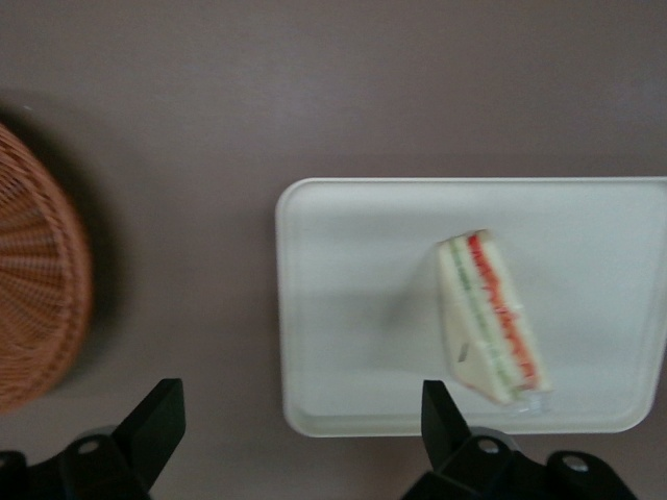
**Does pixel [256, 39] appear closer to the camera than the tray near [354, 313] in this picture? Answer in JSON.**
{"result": true}

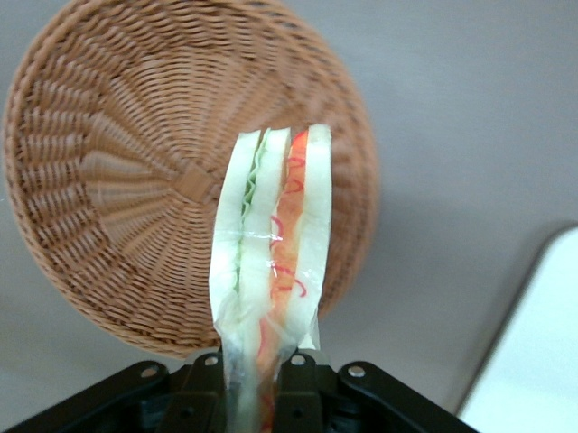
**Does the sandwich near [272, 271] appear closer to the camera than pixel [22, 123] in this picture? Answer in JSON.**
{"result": true}

